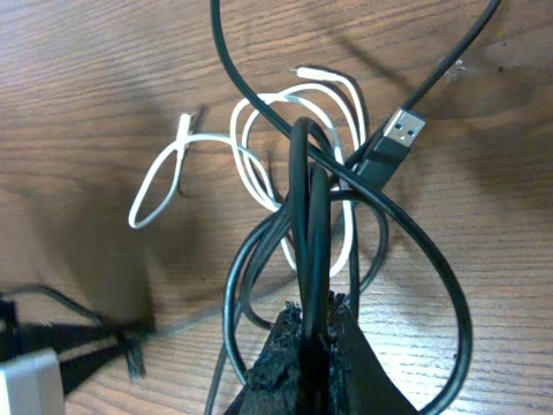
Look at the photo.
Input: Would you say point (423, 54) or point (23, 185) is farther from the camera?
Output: Point (23, 185) sits farther back.
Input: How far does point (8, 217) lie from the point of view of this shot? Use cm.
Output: 38.5 cm or so.
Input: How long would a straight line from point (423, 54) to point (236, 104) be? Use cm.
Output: 12.8 cm or so.
